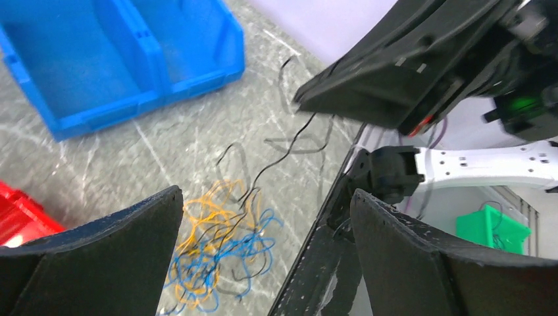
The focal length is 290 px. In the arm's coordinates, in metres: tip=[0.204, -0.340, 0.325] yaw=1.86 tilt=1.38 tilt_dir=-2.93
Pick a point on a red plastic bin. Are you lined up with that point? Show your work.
Red plastic bin: at (25, 224)
Spot straight below the gripper: (189, 263)
Offset right in the image ≈ -0.203 m
Offset up in the image ≈ 0.032 m
Image right, in the arm's axes = (cos(yaw), sin(yaw)) = (cos(1.86), sin(1.86)) = (-0.285, 0.958)
Image up, in the arm's axes = (-sin(yaw), cos(yaw)) = (-0.958, -0.285)
Move = offset right · image right + offset up · image up = -0.203 · (-0.285, 0.958) + 0.032 · (-0.958, -0.285) = (0.027, -0.204) m
Target = tip + move = (0.204, -0.340) + (0.027, -0.204) = (0.231, -0.544) m
Distance to move = √(0.027² + (-0.204)²) = 0.206 m
Lined up (within 0.02 m)? 0.206 ≥ 0.02, so no
